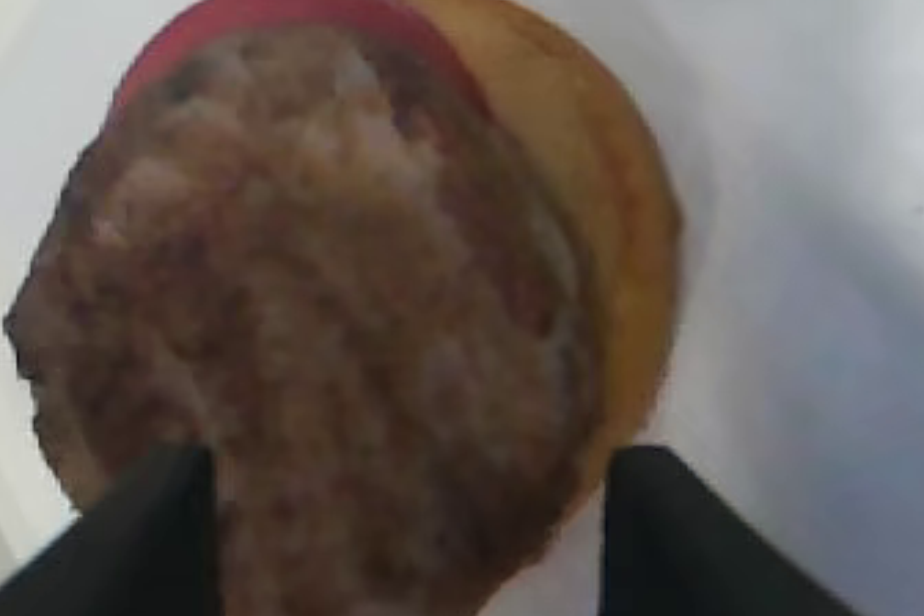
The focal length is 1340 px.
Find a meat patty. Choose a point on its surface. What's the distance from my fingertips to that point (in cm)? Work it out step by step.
Where the fingertips would meet: pixel (415, 514), depth ≈ 12.2 cm
Meat patty: pixel (306, 268), depth ≈ 17.2 cm
Ahead = object depth - fingertip depth = 17.2 - 12.2 = 5.0 cm
Right of the fingertips ≈ -1.4 cm
Down from the fingertips ≈ -2.1 cm
Total distance = sqrt(ahead^2 + right^2 + down^2) = sqrt(5.0^2 + (-1.4)^2 + (-2.1)^2) = 5.6 cm
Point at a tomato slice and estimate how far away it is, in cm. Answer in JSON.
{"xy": [378, 17], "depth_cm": 18.9}
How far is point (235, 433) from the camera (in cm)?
17.5
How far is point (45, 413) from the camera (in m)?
0.19
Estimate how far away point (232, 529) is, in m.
0.17
